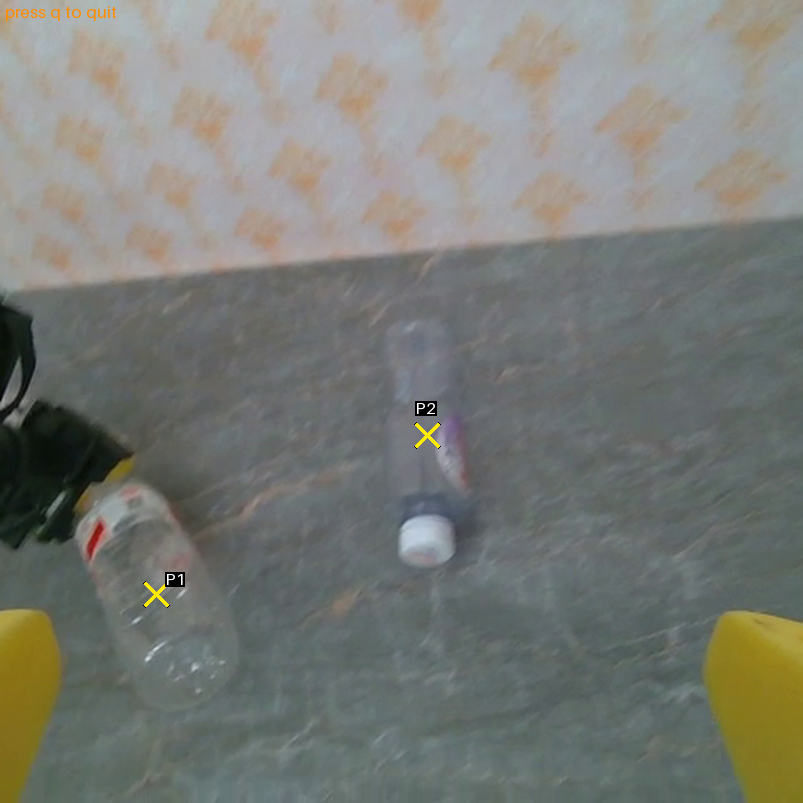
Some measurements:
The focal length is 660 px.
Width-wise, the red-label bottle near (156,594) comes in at 7.3 cm.
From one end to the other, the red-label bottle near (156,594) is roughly 15.1 cm.
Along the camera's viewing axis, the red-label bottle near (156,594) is 43.0 cm out.
